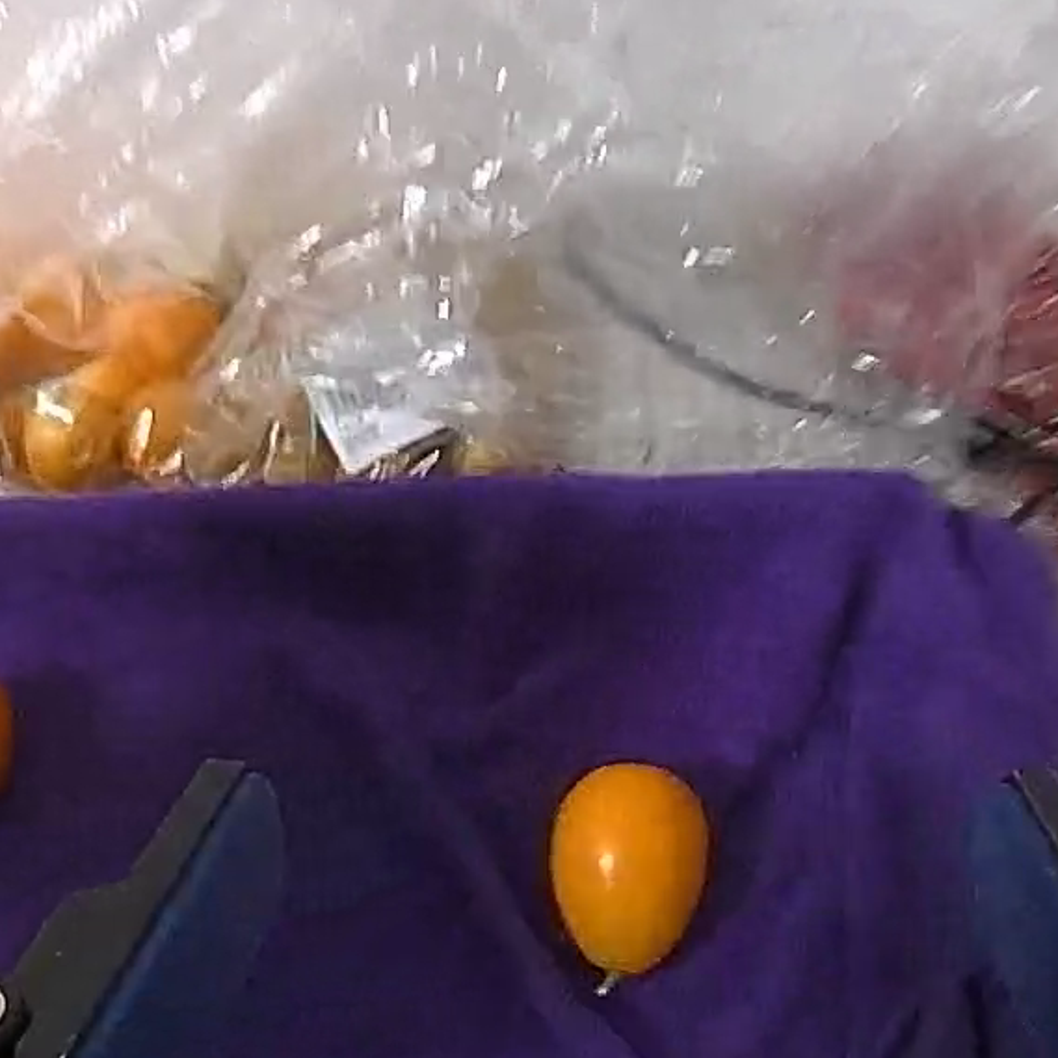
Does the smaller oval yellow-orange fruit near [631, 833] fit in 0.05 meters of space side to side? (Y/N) Y.
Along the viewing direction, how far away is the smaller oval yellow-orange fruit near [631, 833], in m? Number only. 0.215
